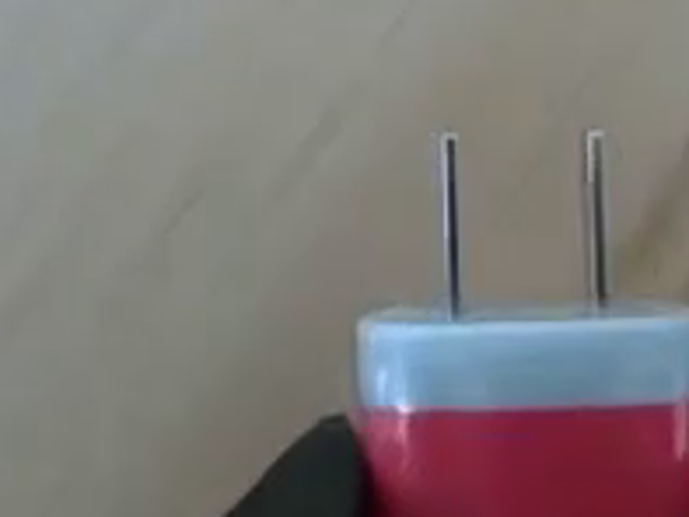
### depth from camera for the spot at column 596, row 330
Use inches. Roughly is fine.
3 in

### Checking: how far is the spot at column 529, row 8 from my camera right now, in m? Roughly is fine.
0.11 m

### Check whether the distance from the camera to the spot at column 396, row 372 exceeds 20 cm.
nope

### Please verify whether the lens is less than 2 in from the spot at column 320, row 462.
nope

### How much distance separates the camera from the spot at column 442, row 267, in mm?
108 mm

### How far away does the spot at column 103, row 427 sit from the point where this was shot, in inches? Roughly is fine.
5 in

